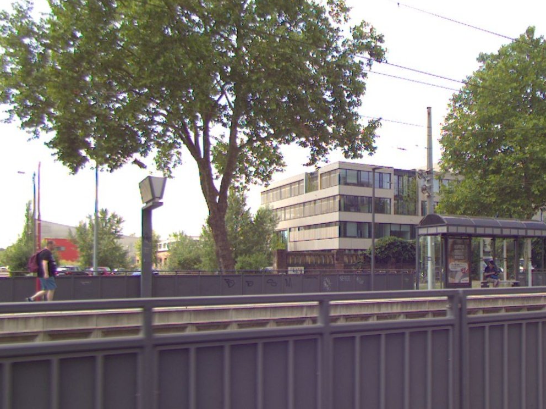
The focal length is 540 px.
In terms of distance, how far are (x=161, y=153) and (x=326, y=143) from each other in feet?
35.5

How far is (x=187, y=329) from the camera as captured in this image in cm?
1263

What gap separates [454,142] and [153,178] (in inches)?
983

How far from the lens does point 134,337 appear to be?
12.2 metres

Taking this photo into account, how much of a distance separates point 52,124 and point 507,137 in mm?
24952

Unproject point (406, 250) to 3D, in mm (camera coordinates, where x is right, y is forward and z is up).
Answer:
(10731, 42402, -3517)

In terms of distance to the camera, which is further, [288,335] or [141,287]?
[141,287]

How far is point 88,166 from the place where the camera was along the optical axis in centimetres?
2751

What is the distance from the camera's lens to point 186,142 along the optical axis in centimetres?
2945

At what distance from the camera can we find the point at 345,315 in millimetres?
14315

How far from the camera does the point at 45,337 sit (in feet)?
37.9

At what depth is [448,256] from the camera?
21.2 meters

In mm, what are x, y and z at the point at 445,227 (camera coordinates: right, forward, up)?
(6244, 19028, -772)

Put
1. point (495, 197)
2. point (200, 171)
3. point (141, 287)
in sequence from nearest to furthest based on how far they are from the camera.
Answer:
point (141, 287), point (200, 171), point (495, 197)

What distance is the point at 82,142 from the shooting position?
23.0 meters

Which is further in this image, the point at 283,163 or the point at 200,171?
the point at 283,163

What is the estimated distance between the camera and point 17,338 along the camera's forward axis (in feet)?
37.5

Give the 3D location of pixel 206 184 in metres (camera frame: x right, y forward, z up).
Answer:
(-3.12, 26.89, 0.88)

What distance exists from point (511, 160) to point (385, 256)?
11859mm

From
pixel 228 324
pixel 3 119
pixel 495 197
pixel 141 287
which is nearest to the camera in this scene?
pixel 228 324

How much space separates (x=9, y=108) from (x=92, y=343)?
14694mm

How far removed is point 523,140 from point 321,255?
52.6 ft

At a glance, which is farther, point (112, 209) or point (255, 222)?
point (112, 209)
